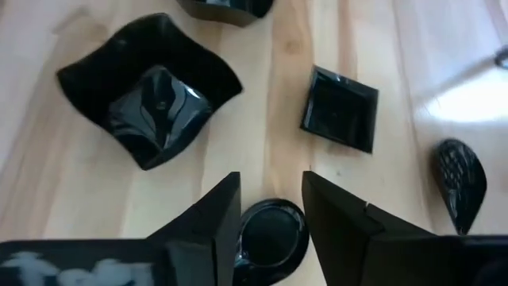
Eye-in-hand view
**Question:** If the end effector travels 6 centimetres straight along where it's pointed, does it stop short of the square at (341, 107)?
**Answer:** yes

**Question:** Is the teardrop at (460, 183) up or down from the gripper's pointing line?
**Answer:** down

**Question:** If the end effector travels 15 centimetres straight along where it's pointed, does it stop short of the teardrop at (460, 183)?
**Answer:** no

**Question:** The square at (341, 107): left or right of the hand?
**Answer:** right

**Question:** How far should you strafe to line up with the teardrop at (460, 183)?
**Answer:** right: 16.2 centimetres

